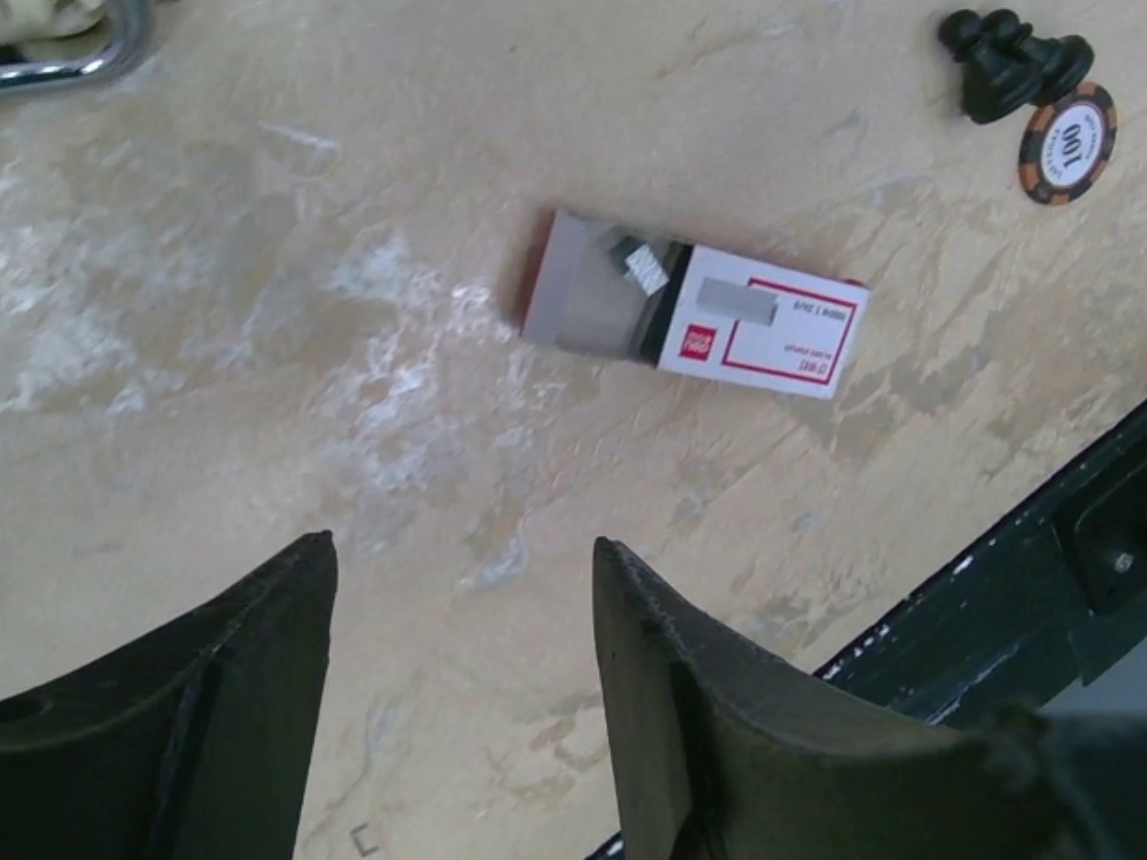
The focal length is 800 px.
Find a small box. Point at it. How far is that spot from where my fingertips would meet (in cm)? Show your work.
Where the fingertips would meet: pixel (463, 554), depth ≈ 14.8 cm
Small box: pixel (653, 300), depth ≈ 23.3 cm
Forward = object depth - fingertip depth = 23.3 - 14.8 = 8.5 cm
Right of the fingertips ≈ 5.1 cm
Down from the fingertips ≈ -6.0 cm
Distance = √(forward² + right² + down²) = √(8.5² + 5.1² + (-6.0)²) = 11.6 cm
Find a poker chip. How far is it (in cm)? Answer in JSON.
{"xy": [1068, 139], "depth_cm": 26.6}
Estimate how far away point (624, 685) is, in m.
0.11
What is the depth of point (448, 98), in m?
0.20
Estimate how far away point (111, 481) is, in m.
0.21
